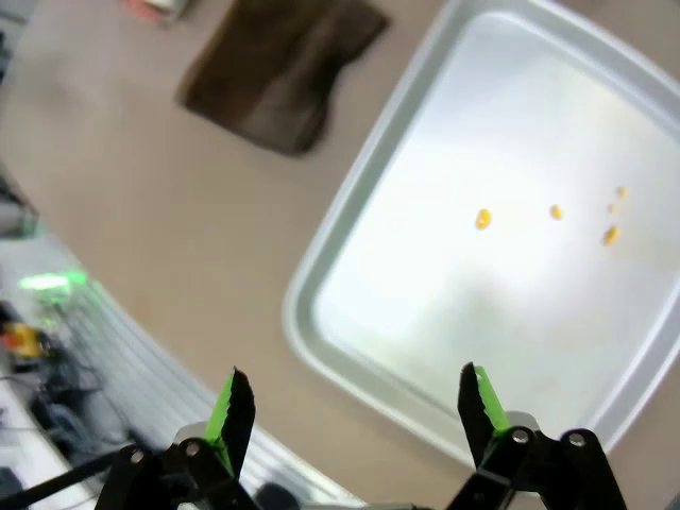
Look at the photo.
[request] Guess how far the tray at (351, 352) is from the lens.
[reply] roughly 31.2 centimeters
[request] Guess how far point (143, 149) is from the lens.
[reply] roughly 37.3 centimeters
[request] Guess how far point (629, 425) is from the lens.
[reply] roughly 24.4 centimeters
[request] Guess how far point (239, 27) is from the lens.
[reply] roughly 32.3 centimeters
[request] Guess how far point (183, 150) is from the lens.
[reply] roughly 35.7 centimeters
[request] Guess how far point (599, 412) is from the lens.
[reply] roughly 25.2 centimeters
